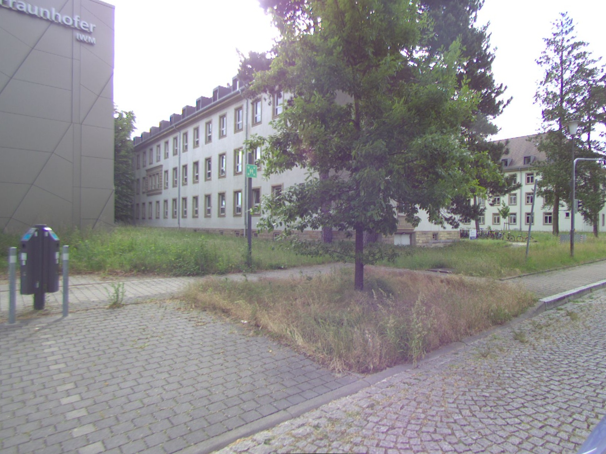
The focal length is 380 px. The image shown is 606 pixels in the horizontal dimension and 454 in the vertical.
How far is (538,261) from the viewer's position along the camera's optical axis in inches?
468

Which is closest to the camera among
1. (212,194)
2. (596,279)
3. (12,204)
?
(596,279)

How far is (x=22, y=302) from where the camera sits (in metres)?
6.82

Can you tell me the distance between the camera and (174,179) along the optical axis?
145 feet

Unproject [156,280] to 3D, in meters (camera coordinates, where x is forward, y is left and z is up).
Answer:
(9.28, 3.54, -1.25)

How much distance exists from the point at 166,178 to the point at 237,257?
3821 centimetres

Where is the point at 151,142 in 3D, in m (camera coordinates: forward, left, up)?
(49.85, 19.66, 10.66)

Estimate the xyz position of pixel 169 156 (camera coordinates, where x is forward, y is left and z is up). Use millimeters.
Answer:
(44907, 15691, 7998)

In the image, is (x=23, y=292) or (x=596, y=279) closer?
(x=23, y=292)

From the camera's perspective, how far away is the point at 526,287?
24.5 feet

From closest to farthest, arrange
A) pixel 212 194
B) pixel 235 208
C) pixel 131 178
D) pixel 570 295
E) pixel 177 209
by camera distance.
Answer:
pixel 570 295
pixel 235 208
pixel 212 194
pixel 177 209
pixel 131 178

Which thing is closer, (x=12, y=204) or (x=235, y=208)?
(x=12, y=204)

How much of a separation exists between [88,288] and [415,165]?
24.5 feet

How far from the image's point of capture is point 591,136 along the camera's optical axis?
126ft

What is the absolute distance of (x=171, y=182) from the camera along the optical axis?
4421 centimetres

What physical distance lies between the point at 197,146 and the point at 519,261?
33.7 meters

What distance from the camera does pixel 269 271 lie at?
11169 millimetres

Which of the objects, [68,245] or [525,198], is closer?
[68,245]

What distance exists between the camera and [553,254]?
46.1ft

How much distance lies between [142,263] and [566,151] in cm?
4362

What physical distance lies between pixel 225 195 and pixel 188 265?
23657 mm

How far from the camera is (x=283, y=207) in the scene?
7405 mm

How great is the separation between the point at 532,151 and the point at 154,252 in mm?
75091
